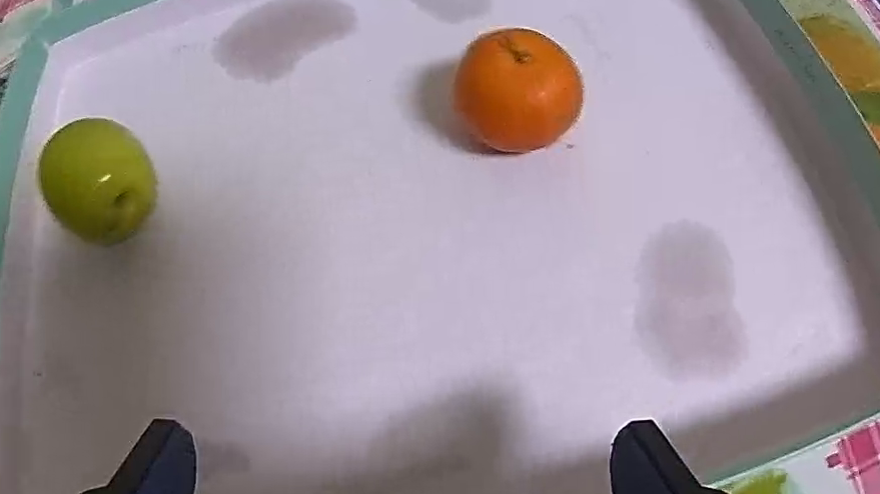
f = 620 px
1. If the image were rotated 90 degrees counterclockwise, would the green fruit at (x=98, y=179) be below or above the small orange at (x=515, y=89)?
Below.
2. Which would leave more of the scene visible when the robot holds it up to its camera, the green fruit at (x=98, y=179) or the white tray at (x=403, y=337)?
The green fruit.
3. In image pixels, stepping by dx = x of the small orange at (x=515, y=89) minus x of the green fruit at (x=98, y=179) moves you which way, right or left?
Right.
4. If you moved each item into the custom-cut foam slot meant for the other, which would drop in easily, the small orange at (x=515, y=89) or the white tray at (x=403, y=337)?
The small orange.
